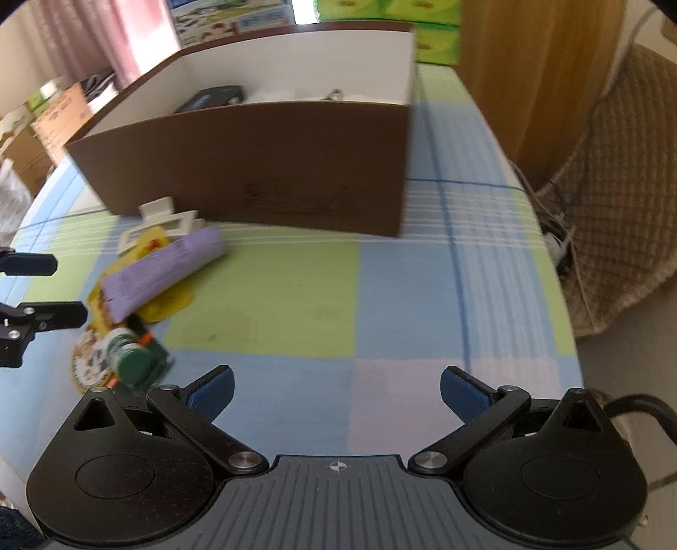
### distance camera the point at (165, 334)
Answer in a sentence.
From the viewpoint of this photo, the point at (165, 334) is 230 mm away.

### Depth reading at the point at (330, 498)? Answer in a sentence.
The photo places the point at (330, 498) at a depth of 47 mm.

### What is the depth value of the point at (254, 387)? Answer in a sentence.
In camera coordinates, the point at (254, 387) has a depth of 202 mm.

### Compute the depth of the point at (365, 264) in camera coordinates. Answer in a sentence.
The point at (365, 264) sits 245 mm from the camera.

